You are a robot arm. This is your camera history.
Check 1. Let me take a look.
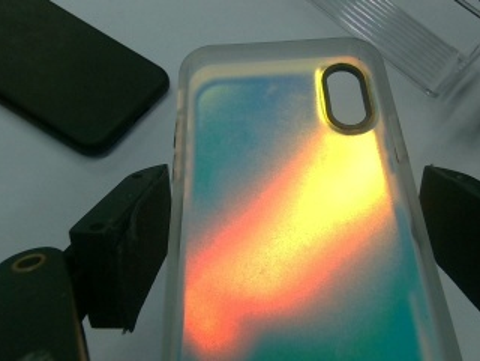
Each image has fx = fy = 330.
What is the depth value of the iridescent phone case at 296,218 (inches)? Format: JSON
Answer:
{"estimate_in": 3.3}
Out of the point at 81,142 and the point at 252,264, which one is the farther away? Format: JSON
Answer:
{"estimate": "point at 81,142"}
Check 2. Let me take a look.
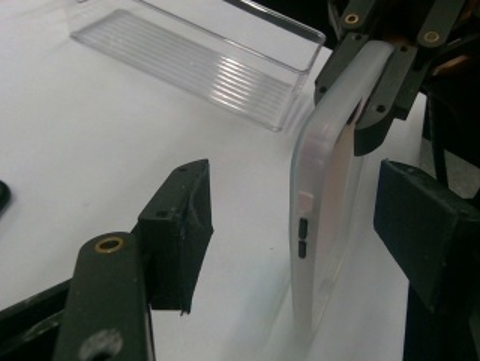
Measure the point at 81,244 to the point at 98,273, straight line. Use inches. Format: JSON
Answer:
{"estimate_in": 7.1}
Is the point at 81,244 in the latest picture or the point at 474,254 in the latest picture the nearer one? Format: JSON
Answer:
{"estimate": "point at 474,254 in the latest picture"}
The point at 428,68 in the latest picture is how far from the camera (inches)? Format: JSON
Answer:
{"estimate_in": 4.8}
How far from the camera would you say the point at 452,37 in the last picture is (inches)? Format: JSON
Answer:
{"estimate_in": 4.8}
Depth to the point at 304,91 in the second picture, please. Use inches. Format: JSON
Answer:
{"estimate_in": 15.7}
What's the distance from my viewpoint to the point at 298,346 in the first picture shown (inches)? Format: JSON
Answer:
{"estimate_in": 2.9}
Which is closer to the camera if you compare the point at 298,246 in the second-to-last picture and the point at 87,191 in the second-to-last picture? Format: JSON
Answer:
{"estimate": "point at 298,246 in the second-to-last picture"}
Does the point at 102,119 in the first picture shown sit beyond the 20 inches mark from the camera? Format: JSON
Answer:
{"estimate": false}
